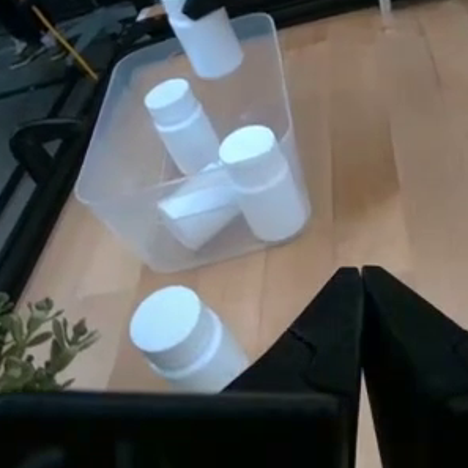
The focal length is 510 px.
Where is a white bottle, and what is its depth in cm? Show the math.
Position in the image: (182, 336)
Edges: (154, 370), (216, 315)
Size in the image = √((216 − 154)² + (370 − 315)²) = 83 px
Physical size ≈ 3.8 cm
Distance from the camera = focal length × physical size / size in the image = 510 × 3.8 / 83 = 23.3 cm
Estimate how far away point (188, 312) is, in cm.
23.6
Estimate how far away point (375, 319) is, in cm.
8.3
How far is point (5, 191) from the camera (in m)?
2.092
